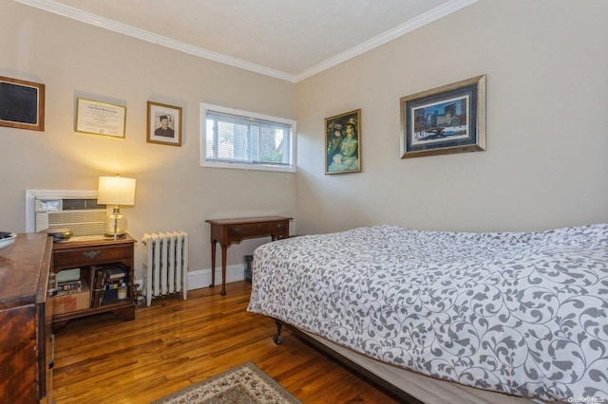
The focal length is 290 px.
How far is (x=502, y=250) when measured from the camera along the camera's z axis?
1.82 m

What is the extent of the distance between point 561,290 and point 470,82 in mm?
1905

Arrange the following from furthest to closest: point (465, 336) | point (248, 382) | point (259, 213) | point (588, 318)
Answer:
point (259, 213), point (248, 382), point (465, 336), point (588, 318)

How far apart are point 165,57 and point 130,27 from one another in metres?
0.37

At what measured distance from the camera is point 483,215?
2.30 meters

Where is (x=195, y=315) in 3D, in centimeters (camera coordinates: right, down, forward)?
(-97, 101, 259)

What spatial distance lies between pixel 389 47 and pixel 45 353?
3.29 metres

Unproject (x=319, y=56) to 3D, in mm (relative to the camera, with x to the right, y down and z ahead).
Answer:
(184, -1716, 3439)

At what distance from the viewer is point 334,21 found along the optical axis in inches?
107

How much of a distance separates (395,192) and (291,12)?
191 centimetres

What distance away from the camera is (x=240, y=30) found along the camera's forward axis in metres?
2.87

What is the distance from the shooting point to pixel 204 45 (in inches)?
125

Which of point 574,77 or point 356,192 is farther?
point 356,192

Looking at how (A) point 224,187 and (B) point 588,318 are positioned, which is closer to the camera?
(B) point 588,318

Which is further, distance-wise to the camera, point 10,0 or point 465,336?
point 10,0

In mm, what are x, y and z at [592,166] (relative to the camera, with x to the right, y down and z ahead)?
(1801, -222, 1825)

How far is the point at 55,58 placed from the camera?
98.6 inches

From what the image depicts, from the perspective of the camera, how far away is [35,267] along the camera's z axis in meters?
0.93

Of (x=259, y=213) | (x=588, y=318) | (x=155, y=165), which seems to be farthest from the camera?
(x=259, y=213)

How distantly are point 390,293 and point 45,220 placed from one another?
277 cm

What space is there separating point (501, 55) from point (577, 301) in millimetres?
1996

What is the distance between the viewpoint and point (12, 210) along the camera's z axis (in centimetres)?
236

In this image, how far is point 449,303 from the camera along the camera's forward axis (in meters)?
1.13
